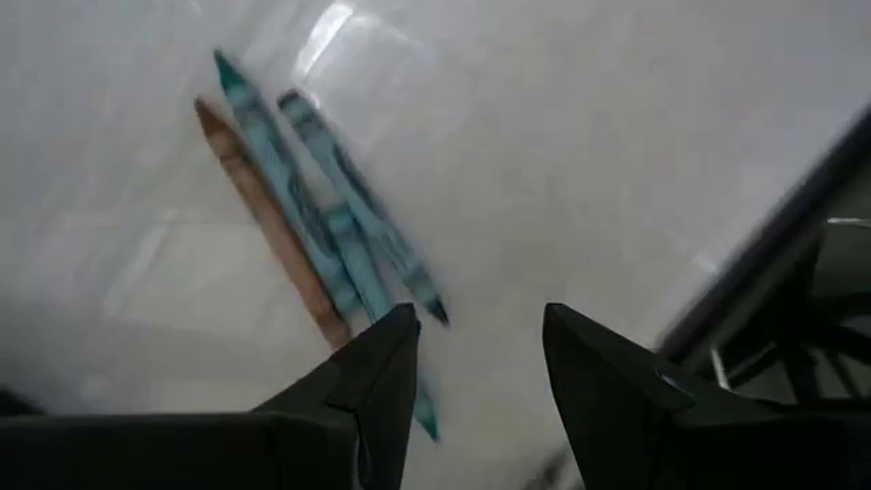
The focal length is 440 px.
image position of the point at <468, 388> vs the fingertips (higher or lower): Lower
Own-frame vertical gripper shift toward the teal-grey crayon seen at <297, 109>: Up
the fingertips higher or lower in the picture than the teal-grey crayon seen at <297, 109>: Lower
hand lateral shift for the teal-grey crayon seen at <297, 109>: 2.0 inches to the left
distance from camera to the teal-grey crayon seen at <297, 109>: 5.1 inches
